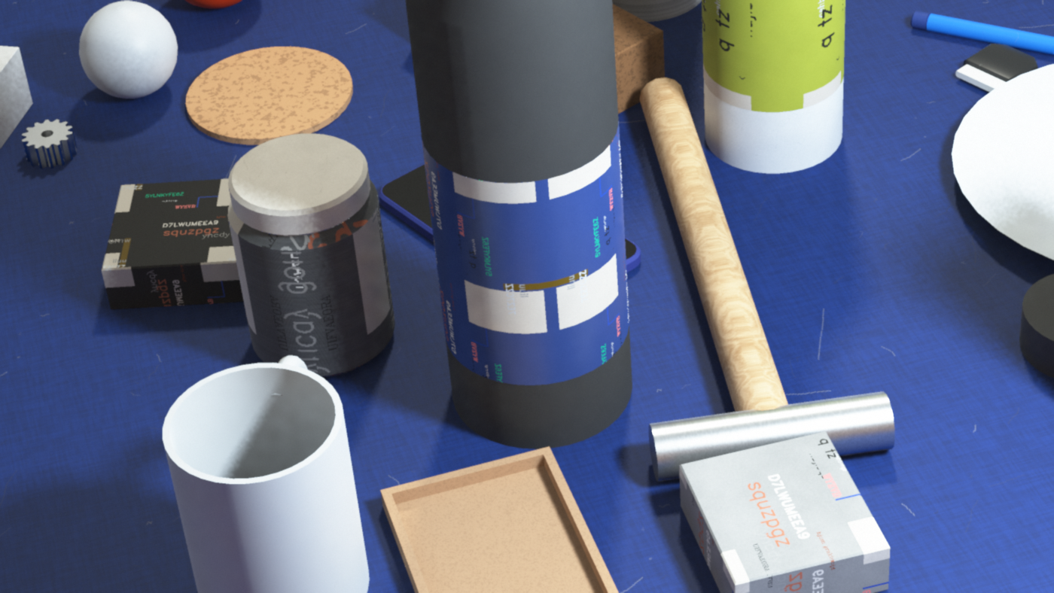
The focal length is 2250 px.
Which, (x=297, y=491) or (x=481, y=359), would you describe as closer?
(x=297, y=491)

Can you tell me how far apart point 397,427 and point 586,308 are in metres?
0.123

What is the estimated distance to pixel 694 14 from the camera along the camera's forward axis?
1.356 m

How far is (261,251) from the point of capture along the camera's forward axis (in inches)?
41.87

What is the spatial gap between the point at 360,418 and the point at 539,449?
0.096 m

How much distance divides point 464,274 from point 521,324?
3.4 cm

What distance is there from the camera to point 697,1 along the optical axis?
1363 mm

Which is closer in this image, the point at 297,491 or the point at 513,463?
the point at 297,491

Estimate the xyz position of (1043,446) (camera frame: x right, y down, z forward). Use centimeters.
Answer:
(23.9, 6.9, 104.0)

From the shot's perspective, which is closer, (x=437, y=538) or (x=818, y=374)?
(x=437, y=538)

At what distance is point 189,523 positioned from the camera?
3.106 ft

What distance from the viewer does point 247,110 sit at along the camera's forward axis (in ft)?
4.266

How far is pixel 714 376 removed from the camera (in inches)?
43.09

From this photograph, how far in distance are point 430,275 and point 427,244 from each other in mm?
27

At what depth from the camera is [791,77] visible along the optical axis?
1185 millimetres

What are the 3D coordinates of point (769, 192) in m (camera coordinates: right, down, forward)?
(0.131, -0.056, 1.210)

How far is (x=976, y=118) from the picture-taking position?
122.6 cm
